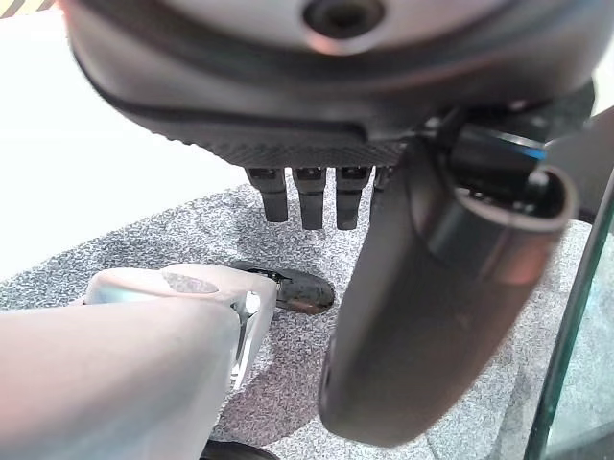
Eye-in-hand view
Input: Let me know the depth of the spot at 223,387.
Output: 154 mm
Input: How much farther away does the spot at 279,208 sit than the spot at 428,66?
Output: 122 mm
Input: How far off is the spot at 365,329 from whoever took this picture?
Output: 70 mm
